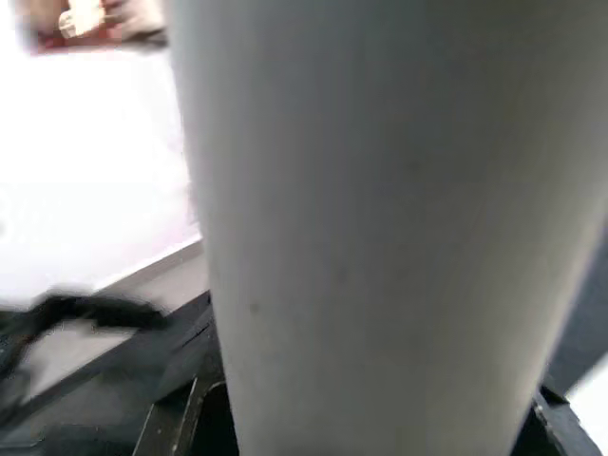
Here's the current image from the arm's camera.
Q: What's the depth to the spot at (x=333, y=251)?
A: 49mm
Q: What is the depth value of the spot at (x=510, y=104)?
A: 40mm
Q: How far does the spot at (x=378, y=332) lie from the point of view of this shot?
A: 52mm
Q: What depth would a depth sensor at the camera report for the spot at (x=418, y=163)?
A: 43mm
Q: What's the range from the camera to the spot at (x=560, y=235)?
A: 49mm
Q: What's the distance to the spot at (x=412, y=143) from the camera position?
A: 42mm
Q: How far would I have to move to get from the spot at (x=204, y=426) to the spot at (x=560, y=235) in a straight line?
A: 58mm
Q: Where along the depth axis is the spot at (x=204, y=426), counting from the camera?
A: 61mm
